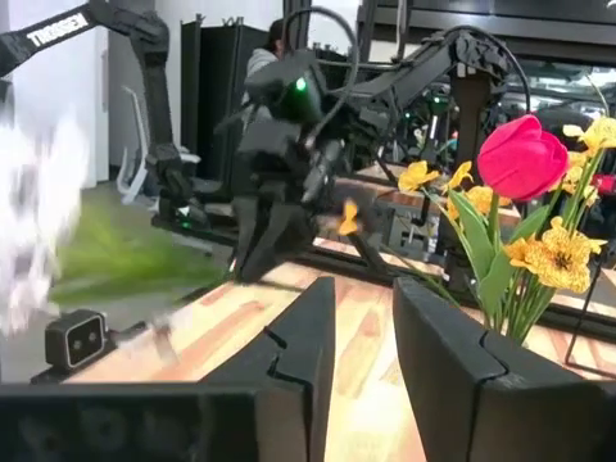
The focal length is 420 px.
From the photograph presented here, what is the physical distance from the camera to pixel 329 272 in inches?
31.75

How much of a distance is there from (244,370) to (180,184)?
2.973 ft

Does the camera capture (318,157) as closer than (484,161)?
No

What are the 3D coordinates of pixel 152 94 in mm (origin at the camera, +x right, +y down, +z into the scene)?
(-316, -278, 863)

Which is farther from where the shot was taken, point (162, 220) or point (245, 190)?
point (162, 220)

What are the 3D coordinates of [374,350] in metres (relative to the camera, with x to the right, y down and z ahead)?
(0.089, 0.159, 0.552)

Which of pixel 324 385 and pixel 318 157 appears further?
pixel 318 157

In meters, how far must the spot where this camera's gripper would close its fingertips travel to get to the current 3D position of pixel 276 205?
0.26

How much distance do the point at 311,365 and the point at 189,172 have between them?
91.4cm

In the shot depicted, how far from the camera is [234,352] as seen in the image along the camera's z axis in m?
0.52

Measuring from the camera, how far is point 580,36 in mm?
3837

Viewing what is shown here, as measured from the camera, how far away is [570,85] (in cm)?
396.3

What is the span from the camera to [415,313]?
0.08 meters

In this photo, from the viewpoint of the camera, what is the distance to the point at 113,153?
4.73 meters

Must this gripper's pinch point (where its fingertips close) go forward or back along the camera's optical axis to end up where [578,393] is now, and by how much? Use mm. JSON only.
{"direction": "back", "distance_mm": 72}

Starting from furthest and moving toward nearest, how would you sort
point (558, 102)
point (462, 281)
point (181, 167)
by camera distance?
point (558, 102) → point (181, 167) → point (462, 281)

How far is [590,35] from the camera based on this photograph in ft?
12.48

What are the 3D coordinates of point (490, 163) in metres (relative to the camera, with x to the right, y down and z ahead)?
(0.098, -0.036, 0.216)

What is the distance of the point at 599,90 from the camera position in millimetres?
3858

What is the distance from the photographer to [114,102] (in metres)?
4.53

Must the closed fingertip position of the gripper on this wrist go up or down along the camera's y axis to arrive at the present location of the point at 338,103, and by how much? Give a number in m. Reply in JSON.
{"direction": "up", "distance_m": 0.142}

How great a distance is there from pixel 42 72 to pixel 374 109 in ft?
13.83

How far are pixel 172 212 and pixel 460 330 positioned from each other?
92.9cm

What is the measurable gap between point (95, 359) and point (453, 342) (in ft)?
1.63

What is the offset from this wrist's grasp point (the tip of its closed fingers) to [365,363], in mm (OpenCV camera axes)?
(55, 149, 412)

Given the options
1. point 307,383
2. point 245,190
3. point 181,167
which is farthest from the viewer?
point 181,167

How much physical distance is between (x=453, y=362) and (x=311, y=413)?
0.02m
